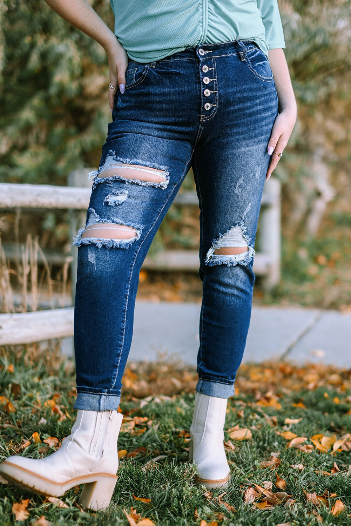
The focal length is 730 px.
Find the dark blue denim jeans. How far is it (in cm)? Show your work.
Pixel: (229, 192)
Edge pixels: (116, 408), (221, 42)
Span in pixels = sqrt((221 - 116)^2 + (408 - 42)^2) = 381 px
Real span ≈ 97.4 cm
Distance = focal length * real span / span in pixels = 730 * 97.4 / 381 = 186.6 cm
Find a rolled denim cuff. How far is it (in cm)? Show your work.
Pixel: (96, 402)
Edge pixels: (74, 402), (119, 402)
Span in pixels = 119 - 74 = 45 px
Real span ≈ 10.7 cm
Distance = focal length * real span / span in pixels = 730 * 10.7 / 45 = 173.6 cm
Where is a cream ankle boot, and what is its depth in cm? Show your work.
Pixel: (209, 442)
Edge pixels: (206, 394), (212, 488)
Span in pixels = sqrt((212 - 206)^2 + (488 - 394)^2) = 94 px
Real span ≈ 25.5 cm
Distance = focal length * real span / span in pixels = 730 * 25.5 / 94 = 198.0 cm
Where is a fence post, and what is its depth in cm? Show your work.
Pixel: (271, 232)
Edge pixels: (271, 176), (271, 288)
Span in pixels = 288 - 176 = 112 px
Real span ≈ 76.2 cm
Distance = focal length * real span / span in pixels = 730 * 76.2 / 112 = 496.7 cm
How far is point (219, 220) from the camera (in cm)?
196.3
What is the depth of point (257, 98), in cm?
191.0
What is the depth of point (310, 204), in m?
6.258
